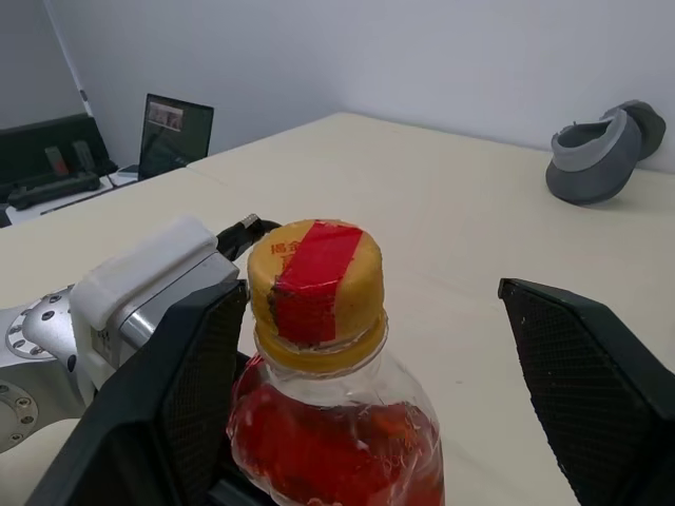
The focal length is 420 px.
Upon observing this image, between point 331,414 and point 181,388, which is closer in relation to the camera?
point 181,388

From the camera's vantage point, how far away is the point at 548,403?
8.1 cm

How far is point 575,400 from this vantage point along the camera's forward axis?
73mm

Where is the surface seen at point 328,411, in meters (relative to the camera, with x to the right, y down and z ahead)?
(-0.001, 0.037, 0.095)

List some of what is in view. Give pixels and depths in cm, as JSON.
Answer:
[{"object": "cap", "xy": [314, 276], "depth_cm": 8.0}]

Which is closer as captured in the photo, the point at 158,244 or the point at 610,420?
the point at 610,420

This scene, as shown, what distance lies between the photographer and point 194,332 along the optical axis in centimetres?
7.0

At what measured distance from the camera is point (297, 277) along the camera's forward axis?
0.080m

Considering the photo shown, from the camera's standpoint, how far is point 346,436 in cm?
9.5

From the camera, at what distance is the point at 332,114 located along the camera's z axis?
33.11 inches

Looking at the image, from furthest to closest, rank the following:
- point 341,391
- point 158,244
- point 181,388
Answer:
point 158,244 → point 341,391 → point 181,388

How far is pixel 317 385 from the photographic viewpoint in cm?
9.2

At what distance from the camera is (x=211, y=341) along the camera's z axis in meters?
0.074

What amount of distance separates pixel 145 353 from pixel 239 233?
14.3 centimetres

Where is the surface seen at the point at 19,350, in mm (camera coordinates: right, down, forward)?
(-117, 37, 154)

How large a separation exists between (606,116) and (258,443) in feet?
1.630

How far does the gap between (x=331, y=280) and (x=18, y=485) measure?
29.9 cm
